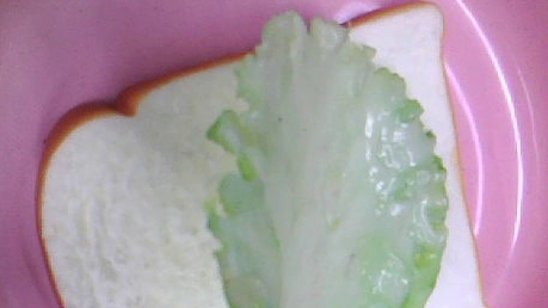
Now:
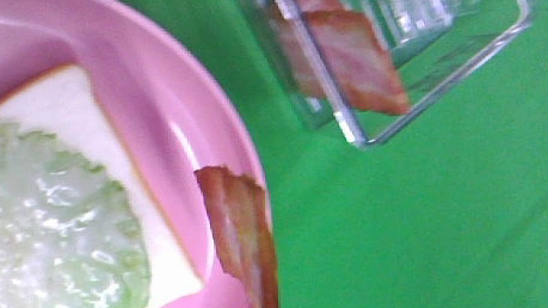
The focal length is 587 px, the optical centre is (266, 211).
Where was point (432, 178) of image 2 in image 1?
out of view
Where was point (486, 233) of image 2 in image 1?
out of view
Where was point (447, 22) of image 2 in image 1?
out of view
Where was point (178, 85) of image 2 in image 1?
[538, 59]
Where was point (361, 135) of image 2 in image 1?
out of view
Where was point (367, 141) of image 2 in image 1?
out of view
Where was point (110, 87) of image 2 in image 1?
[455, 44]
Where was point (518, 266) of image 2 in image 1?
out of view
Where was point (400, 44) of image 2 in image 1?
out of view
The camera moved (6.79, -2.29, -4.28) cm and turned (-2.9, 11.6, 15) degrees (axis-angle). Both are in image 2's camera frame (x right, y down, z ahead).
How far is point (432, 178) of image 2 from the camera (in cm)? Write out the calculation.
In image 1: out of view, so can't triangulate
Depth by eye ≈ 35.2 cm
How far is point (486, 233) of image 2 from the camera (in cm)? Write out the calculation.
In image 1: out of view, so can't triangulate
Depth by eye ≈ 38.0 cm
